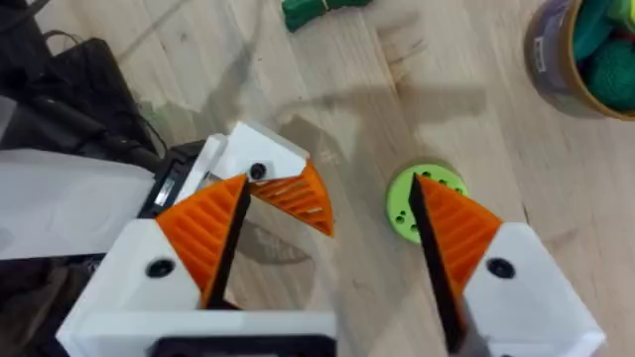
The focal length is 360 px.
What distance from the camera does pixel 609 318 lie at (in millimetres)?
418

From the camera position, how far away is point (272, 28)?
0.39 meters

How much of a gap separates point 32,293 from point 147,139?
3.749ft

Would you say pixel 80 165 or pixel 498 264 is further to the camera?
pixel 80 165

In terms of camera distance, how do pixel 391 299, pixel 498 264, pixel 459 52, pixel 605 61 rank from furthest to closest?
pixel 391 299 → pixel 459 52 → pixel 605 61 → pixel 498 264

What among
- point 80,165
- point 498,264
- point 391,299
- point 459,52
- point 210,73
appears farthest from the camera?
point 391,299

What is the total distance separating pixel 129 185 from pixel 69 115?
0.266 ft

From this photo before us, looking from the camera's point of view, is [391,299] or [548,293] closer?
[548,293]

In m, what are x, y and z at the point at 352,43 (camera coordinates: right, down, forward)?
(0.033, -0.139, 0.387)

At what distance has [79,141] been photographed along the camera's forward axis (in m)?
0.24

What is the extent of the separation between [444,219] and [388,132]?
0.27 meters

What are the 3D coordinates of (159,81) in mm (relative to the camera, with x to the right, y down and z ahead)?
(-187, -106, 418)

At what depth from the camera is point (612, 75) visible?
0.30 m

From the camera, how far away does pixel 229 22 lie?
397 mm

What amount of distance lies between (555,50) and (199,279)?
0.33 m

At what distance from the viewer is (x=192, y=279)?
112mm

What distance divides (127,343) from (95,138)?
197 millimetres

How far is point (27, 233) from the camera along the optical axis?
0.599 feet

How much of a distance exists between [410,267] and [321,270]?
10.6 centimetres

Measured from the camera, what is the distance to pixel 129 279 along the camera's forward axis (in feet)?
0.36

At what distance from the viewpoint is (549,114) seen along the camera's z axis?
0.38 meters

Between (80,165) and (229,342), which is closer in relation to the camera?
(229,342)

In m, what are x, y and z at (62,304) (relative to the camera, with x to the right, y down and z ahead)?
(-0.885, 0.449, 1.234)
